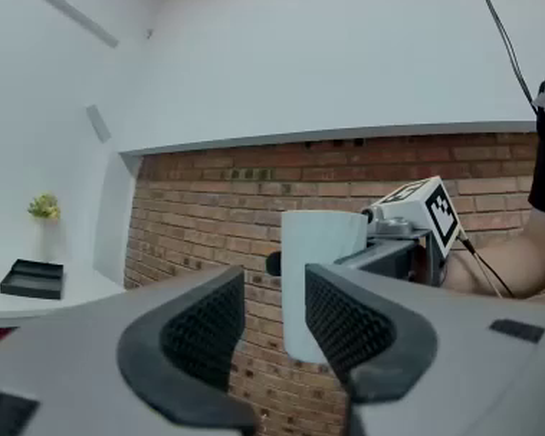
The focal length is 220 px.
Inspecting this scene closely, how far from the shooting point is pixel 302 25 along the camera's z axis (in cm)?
67.4

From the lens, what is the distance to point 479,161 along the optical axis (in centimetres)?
55.8

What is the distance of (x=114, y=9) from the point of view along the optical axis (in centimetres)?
79.5

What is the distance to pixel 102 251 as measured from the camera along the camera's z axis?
1.06 meters

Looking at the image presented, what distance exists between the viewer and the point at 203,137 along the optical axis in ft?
2.70

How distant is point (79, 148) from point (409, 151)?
5.306ft

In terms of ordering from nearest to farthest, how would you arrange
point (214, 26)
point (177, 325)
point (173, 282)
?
point (177, 325)
point (173, 282)
point (214, 26)

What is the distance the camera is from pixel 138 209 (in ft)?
3.77

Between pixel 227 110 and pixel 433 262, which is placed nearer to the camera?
pixel 433 262

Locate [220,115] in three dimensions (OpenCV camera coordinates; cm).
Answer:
(-21.5, -40.6, 79.6)

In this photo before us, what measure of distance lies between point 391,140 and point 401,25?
45.9cm

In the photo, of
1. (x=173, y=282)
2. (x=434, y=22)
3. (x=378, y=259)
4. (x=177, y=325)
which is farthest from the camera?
(x=434, y=22)

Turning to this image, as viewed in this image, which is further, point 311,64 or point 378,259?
point 311,64

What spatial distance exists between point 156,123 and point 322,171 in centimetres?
85.9

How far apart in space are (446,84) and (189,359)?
0.85 meters

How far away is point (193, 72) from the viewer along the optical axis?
34.77 inches

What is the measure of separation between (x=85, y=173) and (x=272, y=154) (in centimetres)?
109.8

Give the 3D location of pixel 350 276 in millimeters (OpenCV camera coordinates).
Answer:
(36, 29, 102)

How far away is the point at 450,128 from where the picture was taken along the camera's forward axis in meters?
0.51

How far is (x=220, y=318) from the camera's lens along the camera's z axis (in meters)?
0.10

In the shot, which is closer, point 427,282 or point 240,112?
point 427,282

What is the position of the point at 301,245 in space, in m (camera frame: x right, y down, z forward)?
(0.023, 0.023, 0.178)

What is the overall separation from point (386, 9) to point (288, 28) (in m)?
0.43
